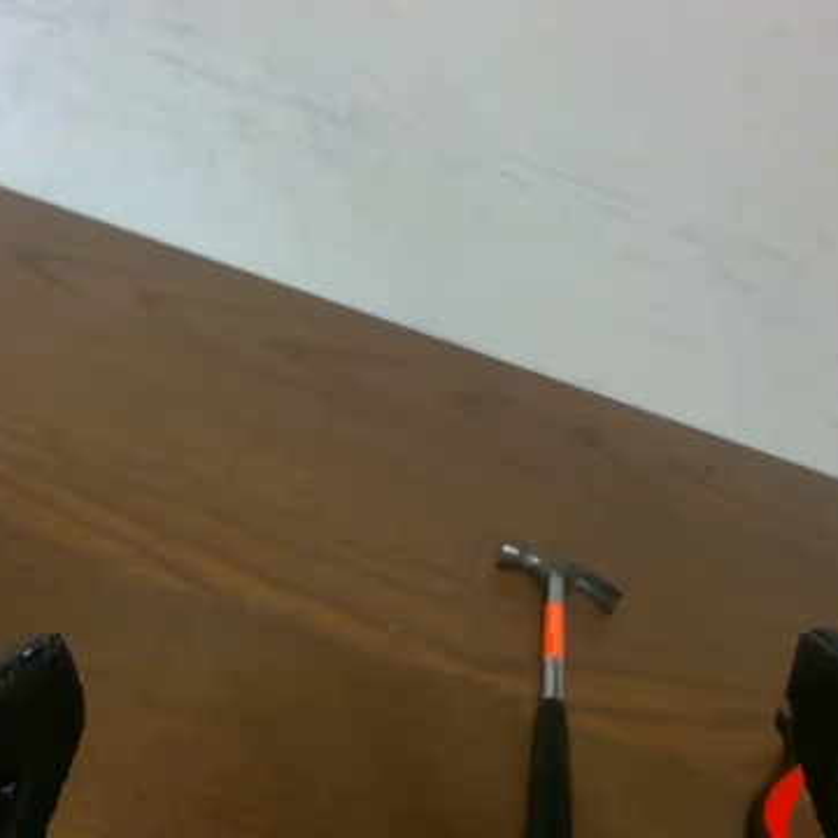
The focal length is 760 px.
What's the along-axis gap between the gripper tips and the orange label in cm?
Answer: 22.5
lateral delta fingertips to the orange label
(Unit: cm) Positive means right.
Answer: 6.4
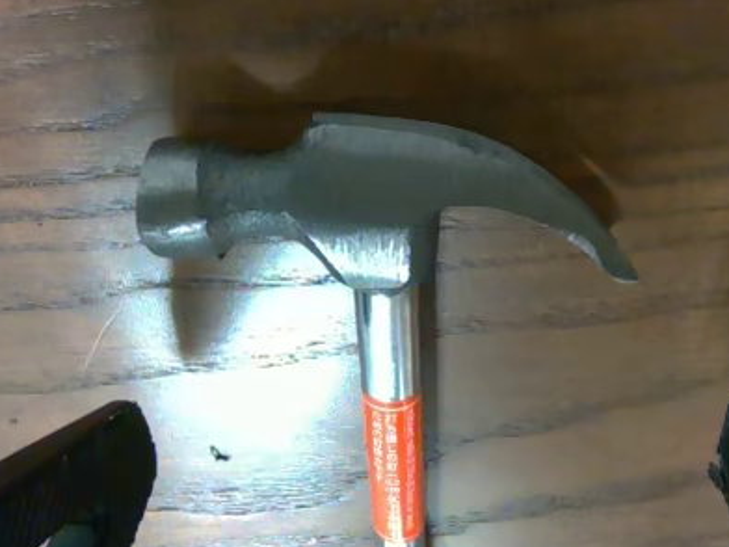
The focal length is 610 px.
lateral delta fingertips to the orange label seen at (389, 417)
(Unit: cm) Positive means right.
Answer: -0.5
